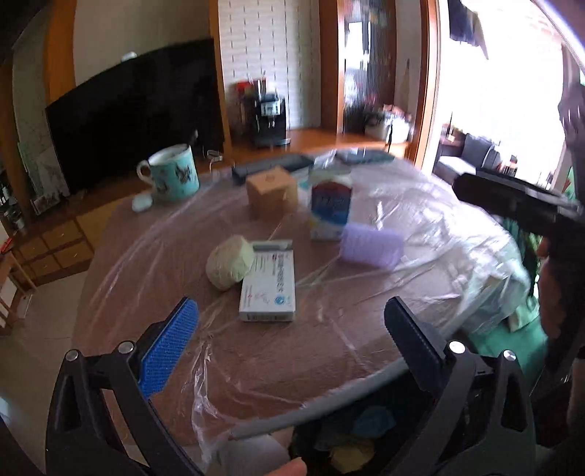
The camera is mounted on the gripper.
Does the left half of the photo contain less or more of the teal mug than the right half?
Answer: more
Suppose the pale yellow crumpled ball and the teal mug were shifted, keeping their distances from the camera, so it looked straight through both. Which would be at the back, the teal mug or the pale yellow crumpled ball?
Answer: the teal mug
